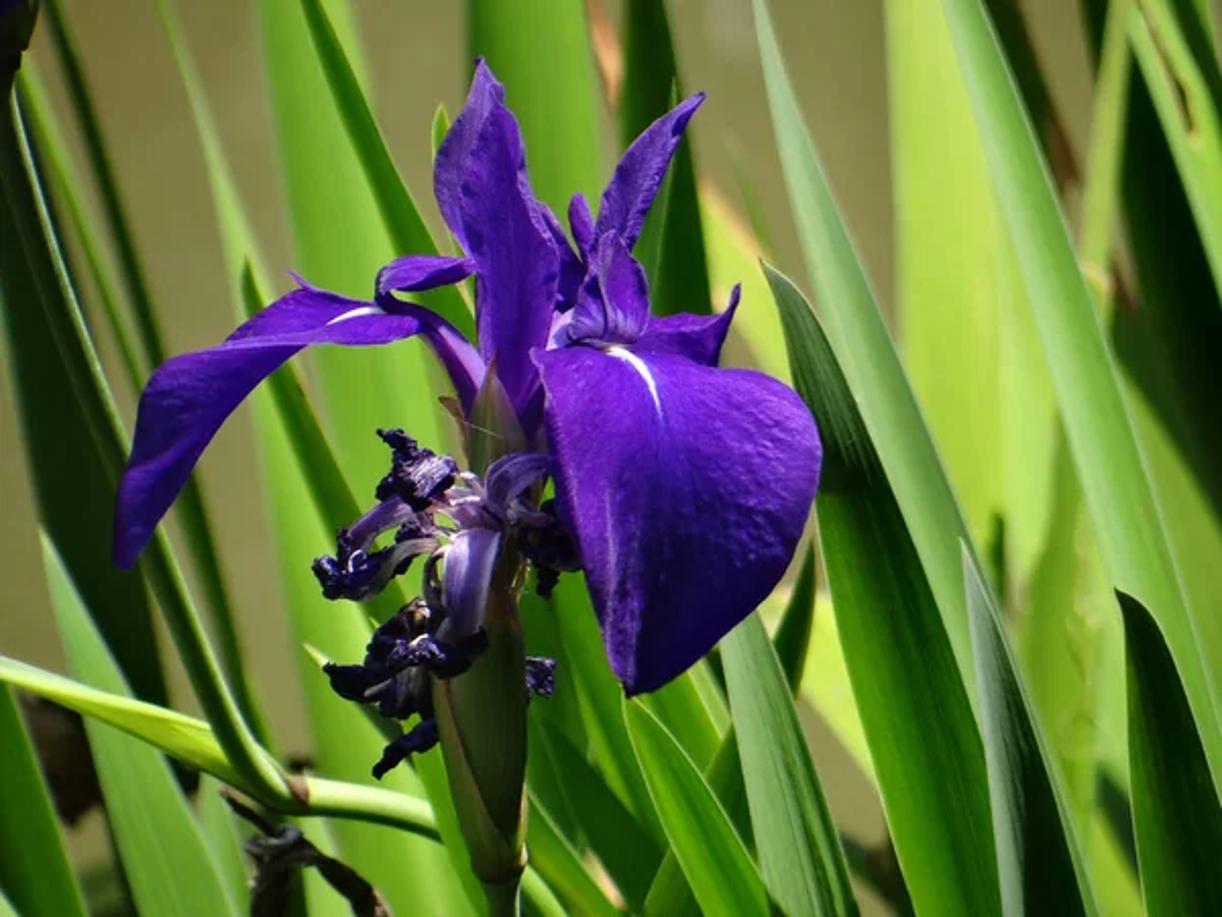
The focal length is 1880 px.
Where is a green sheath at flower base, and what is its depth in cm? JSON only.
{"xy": [491, 748], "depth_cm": 33.2}
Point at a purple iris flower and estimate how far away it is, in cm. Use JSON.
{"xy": [567, 386], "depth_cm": 29.2}
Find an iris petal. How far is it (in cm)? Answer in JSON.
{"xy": [675, 498], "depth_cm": 27.4}
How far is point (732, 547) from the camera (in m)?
0.270
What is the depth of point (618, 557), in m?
0.269
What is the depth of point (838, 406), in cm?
39.7
